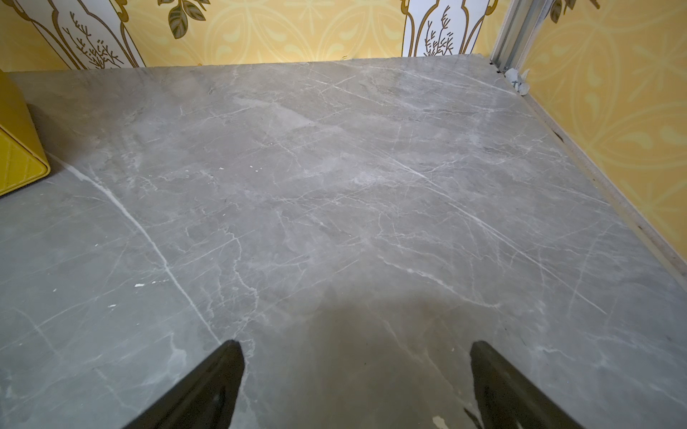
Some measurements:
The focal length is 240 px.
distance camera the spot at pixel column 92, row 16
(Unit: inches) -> 13.9 inches from the camera.
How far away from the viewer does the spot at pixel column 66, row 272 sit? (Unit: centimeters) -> About 17.5 centimeters from the camera.
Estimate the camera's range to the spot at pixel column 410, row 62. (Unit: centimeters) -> Maybe 38.0 centimeters.
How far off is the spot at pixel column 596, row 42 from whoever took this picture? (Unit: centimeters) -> 29.0 centimeters.
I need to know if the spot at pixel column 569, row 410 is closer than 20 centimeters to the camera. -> Yes
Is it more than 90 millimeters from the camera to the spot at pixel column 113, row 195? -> Yes
